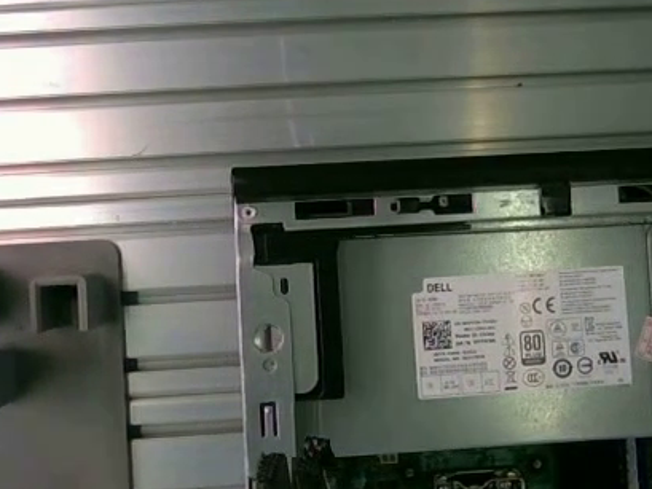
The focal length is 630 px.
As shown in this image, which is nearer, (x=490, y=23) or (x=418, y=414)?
(x=418, y=414)

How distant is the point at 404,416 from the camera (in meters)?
0.225

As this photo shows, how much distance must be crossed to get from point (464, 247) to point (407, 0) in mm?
221

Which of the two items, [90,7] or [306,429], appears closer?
[306,429]

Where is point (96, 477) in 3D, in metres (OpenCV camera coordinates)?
(-0.134, 0.136, 0.356)

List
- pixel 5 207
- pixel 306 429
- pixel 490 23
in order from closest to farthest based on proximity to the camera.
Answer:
pixel 306 429 → pixel 5 207 → pixel 490 23

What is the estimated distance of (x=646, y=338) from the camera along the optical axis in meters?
0.238

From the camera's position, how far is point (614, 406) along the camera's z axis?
0.774 ft

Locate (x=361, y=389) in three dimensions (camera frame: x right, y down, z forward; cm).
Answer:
(1.2, 5.0, 22.3)

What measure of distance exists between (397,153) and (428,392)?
19.4 centimetres

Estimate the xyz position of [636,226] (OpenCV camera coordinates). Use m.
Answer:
(0.110, -0.006, 0.237)

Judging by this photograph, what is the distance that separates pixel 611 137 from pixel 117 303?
0.317 metres

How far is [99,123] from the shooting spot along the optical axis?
364mm

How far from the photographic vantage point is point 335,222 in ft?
0.700

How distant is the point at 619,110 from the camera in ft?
1.338

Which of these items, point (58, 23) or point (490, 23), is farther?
point (490, 23)

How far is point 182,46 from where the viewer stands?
372 mm

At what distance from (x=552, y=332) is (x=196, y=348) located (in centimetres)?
21.0

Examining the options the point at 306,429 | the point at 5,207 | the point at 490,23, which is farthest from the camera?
the point at 490,23

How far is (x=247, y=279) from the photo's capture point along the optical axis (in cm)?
20.6

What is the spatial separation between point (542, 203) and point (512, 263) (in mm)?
24

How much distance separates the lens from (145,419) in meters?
0.365

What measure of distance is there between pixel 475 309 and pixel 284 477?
0.108 meters
